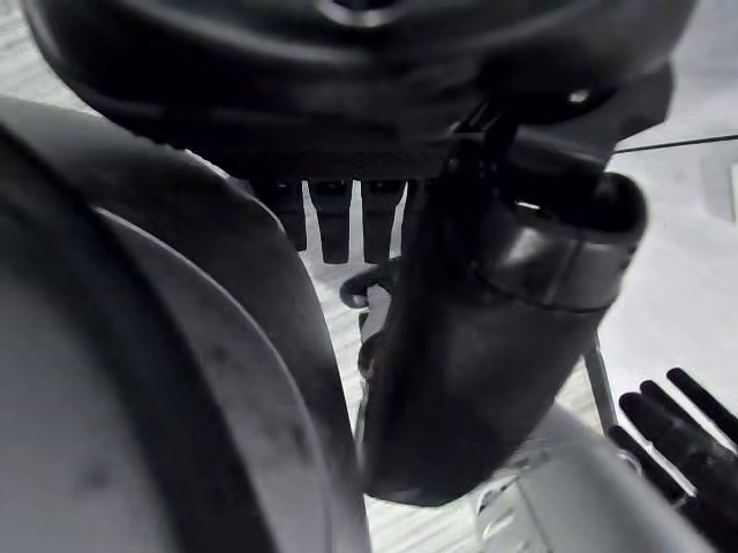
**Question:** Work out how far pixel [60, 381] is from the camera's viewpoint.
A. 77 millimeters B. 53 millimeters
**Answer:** B

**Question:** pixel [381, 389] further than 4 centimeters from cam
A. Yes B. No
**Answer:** A

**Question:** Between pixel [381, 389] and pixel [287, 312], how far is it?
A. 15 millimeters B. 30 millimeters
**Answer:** B

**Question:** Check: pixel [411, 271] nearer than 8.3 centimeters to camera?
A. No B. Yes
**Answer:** B

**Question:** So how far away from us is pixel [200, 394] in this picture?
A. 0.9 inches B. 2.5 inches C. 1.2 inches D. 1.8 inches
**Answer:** B

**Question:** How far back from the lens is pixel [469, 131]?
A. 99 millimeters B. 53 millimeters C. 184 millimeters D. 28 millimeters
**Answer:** B

